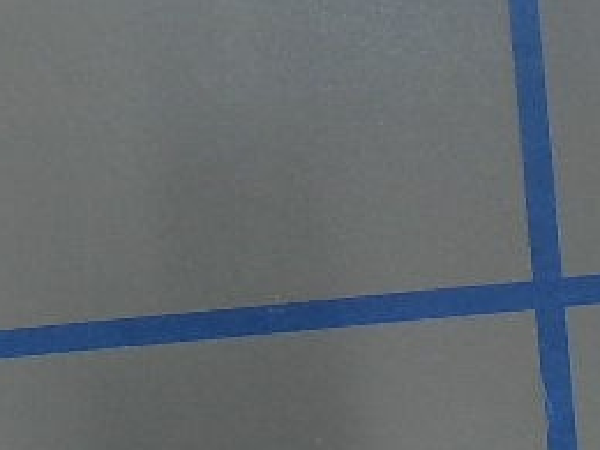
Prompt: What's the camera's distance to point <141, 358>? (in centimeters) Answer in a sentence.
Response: In camera coordinates, point <141, 358> has a depth of 38.0 cm.

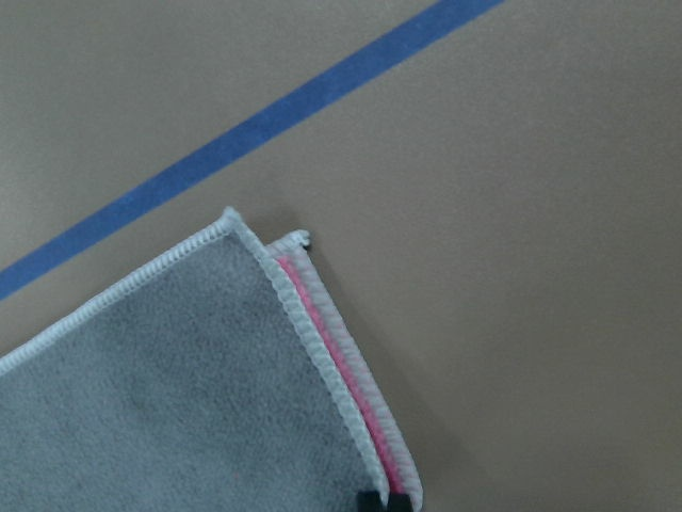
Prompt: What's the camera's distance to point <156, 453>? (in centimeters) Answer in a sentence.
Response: In camera coordinates, point <156, 453> has a depth of 17.8 cm.

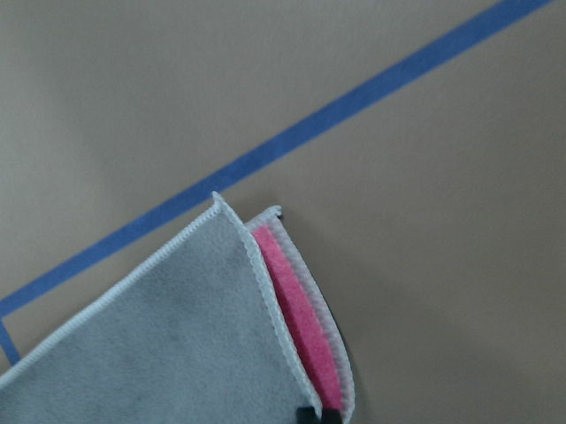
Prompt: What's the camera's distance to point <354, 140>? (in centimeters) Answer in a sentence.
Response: In camera coordinates, point <354, 140> has a depth of 19.8 cm.

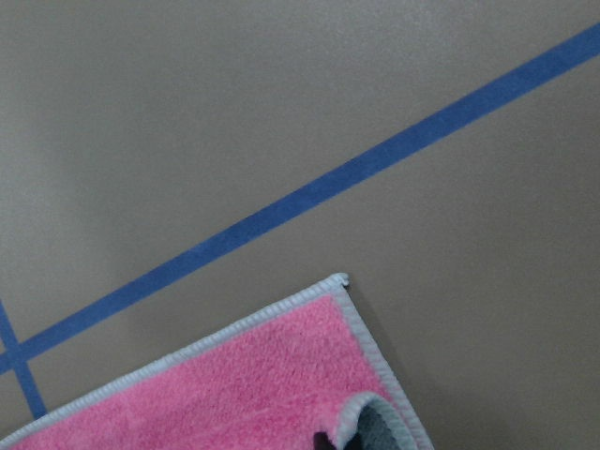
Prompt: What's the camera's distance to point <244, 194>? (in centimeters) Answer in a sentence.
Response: In camera coordinates, point <244, 194> has a depth of 19.3 cm.

